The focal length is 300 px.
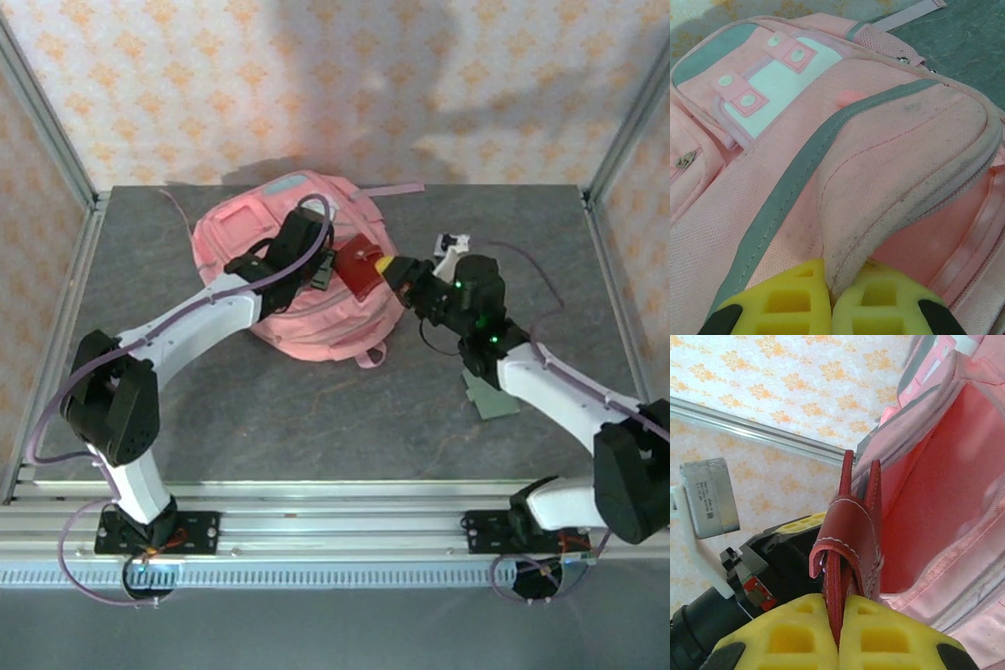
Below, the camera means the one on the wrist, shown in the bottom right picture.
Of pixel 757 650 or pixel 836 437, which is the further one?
pixel 836 437

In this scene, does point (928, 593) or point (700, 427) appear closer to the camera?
point (928, 593)

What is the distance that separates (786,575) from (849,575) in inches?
3.84

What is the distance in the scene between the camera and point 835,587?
85 mm

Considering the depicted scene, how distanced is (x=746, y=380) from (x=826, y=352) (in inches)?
7.90

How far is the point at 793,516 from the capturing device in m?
0.80

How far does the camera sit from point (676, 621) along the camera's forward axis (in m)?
0.19

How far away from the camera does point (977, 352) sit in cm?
26.1

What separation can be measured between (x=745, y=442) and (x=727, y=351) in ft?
0.87

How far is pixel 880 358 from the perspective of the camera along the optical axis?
534mm

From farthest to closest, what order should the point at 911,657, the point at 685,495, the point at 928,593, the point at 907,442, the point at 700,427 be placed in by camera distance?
1. the point at 700,427
2. the point at 928,593
3. the point at 907,442
4. the point at 685,495
5. the point at 911,657

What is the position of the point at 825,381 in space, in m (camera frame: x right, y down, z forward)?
(-0.024, -0.248, 0.610)

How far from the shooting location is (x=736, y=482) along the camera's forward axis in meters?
0.77

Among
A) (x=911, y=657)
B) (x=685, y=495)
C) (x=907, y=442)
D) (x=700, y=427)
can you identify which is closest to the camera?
(x=911, y=657)

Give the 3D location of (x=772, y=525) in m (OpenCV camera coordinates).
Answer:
(-0.166, 0.058, 0.774)

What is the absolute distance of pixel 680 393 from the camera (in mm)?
717

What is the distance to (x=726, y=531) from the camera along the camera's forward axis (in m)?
0.17

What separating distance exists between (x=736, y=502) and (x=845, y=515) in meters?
0.70

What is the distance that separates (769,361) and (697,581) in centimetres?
49.6

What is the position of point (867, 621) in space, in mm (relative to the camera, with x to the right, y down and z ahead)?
(7, 29, 73)

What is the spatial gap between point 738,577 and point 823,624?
0.370 ft

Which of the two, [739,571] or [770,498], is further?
[770,498]

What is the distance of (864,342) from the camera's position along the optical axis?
1.660ft
